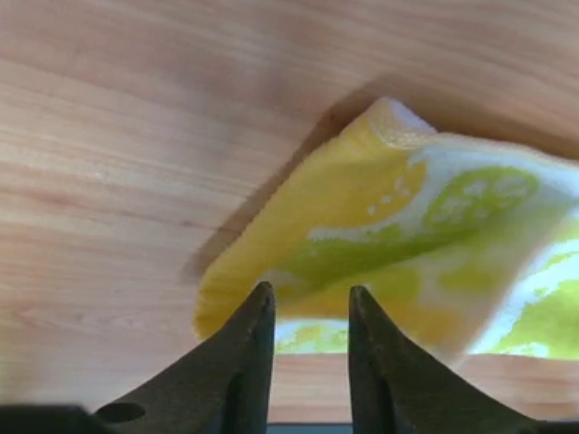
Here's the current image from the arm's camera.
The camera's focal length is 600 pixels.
[INFO] sensor-to-point at (x=239, y=378) distance: 9cm
[INFO] nearer to lens (the point at (x=96, y=171) / the point at (x=23, y=285)): the point at (x=96, y=171)
[INFO] closest to lens, the point at (x=101, y=376) or the point at (x=500, y=2): the point at (x=500, y=2)
[INFO] the point at (x=92, y=73) range from camera: 13cm
[INFO] the point at (x=398, y=390) camera range: 8cm
